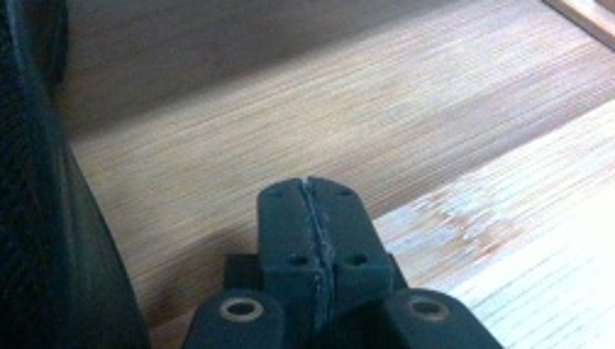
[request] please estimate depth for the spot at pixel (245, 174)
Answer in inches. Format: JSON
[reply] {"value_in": 5}
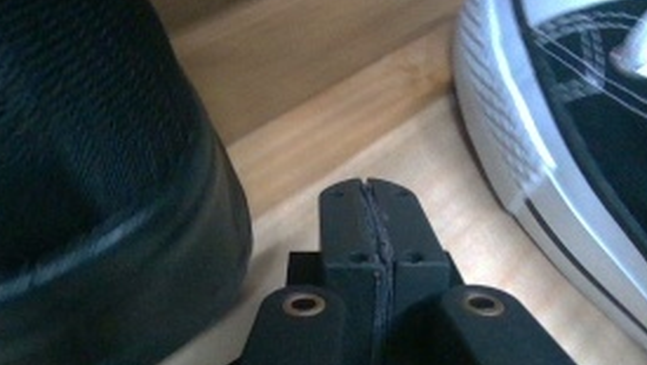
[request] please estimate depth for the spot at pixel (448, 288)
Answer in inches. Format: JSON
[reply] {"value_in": 3}
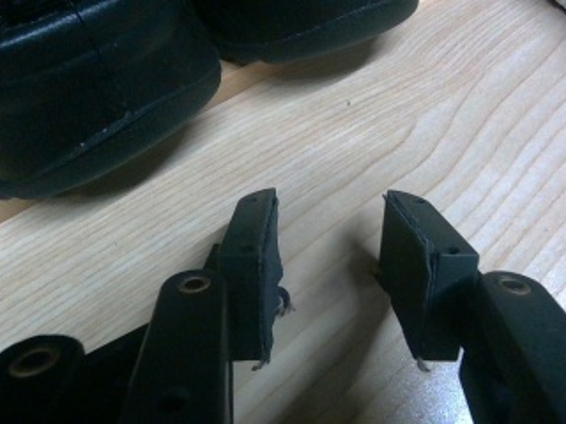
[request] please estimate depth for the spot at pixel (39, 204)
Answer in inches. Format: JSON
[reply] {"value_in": 5}
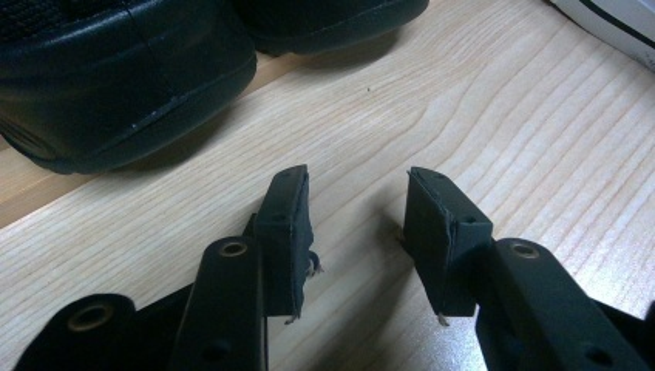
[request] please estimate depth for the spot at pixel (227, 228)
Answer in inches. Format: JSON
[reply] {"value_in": 4}
